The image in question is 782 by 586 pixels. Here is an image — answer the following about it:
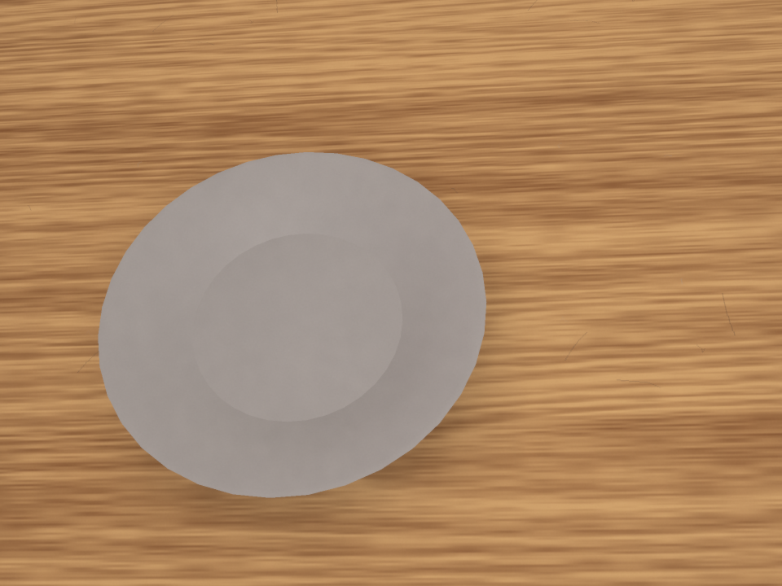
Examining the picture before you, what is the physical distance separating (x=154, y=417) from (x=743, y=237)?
275 mm

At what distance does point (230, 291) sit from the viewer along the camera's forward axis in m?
0.38

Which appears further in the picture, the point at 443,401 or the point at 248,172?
the point at 248,172

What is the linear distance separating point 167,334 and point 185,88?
0.523 feet

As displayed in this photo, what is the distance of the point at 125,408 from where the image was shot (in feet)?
1.10

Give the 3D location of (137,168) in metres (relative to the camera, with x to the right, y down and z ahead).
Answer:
(-0.133, -0.065, 0.427)

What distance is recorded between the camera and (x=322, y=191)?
393mm

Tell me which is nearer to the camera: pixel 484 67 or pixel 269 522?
pixel 269 522

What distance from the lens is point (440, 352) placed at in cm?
34.4

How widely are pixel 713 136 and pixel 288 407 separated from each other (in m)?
0.25

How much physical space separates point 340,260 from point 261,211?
4.7cm

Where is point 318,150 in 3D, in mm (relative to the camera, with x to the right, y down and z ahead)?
(-37, -74, 422)

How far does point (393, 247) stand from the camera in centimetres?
38.0

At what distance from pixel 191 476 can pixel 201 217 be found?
129 mm

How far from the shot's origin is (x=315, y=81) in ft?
1.47

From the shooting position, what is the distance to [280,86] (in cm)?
44.7

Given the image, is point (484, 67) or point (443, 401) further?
point (484, 67)

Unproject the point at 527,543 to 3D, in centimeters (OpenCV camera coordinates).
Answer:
(5.3, 9.7, 31.6)

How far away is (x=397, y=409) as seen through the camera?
334mm

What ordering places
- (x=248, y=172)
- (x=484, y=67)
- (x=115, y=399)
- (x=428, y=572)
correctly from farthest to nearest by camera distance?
(x=484, y=67), (x=248, y=172), (x=115, y=399), (x=428, y=572)

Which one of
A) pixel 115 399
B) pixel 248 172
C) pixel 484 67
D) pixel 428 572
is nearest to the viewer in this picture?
pixel 428 572

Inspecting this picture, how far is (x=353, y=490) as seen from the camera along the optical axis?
0.33 meters

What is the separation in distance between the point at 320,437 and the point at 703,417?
0.517ft
